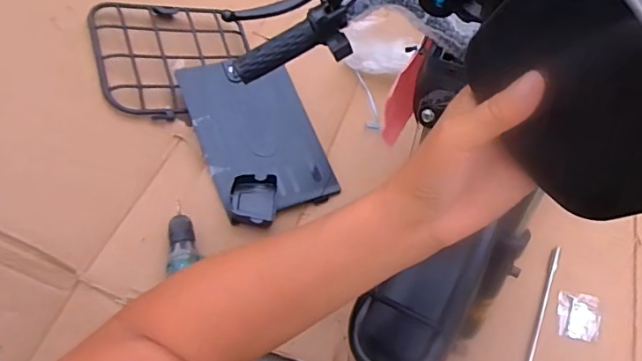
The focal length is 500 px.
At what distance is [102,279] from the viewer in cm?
80.0

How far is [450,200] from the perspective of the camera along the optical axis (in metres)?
0.30

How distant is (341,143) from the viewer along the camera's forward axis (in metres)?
1.02

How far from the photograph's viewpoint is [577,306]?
0.82 meters

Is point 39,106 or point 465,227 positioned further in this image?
point 39,106

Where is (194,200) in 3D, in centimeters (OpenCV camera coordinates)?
(-21.4, 3.4, 87.0)

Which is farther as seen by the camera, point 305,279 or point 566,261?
point 566,261

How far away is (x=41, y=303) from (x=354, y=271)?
0.62 metres

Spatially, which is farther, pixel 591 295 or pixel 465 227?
pixel 591 295

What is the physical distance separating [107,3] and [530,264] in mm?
945

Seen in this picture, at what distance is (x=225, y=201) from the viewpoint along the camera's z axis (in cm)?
88.6

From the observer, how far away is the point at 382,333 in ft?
1.58

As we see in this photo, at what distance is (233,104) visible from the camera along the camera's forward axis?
3.265 feet

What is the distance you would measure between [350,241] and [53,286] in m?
0.62

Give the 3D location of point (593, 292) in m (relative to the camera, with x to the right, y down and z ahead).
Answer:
(0.470, 0.194, 0.819)

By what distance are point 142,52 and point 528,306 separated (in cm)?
85.6

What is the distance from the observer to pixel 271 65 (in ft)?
1.95

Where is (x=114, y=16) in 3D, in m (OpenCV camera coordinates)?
(-0.398, -0.319, 1.000)

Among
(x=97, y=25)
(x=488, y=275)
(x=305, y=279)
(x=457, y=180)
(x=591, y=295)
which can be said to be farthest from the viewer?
(x=97, y=25)

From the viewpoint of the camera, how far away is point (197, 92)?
987mm

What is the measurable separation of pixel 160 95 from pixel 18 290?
1.315 ft

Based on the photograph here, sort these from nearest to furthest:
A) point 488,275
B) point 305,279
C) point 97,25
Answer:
point 305,279 < point 488,275 < point 97,25

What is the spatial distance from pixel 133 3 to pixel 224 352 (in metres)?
0.90
